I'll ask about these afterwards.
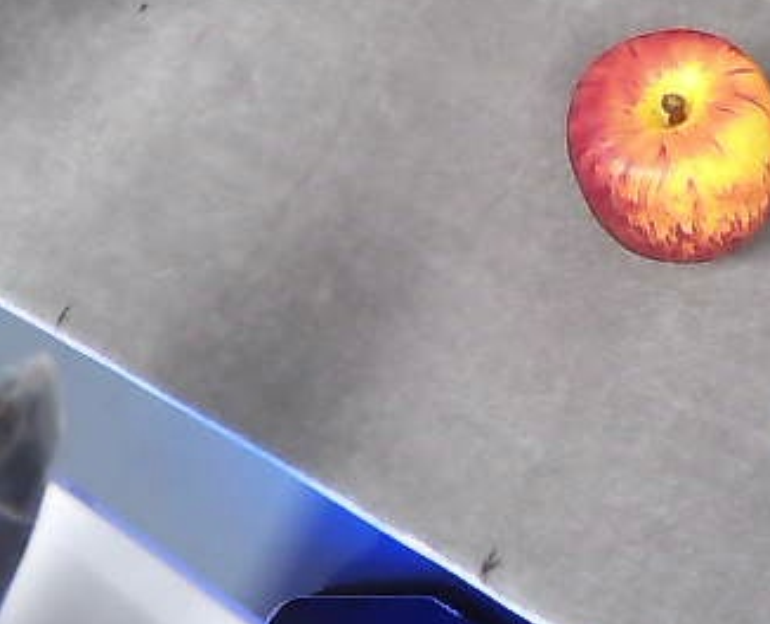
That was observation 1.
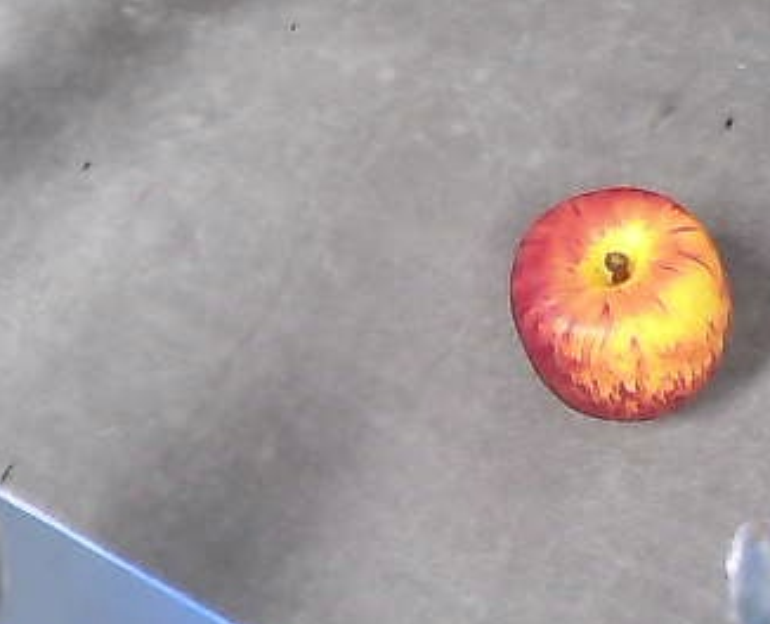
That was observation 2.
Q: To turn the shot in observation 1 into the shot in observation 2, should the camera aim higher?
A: yes
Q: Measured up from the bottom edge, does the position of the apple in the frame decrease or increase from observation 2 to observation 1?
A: increase
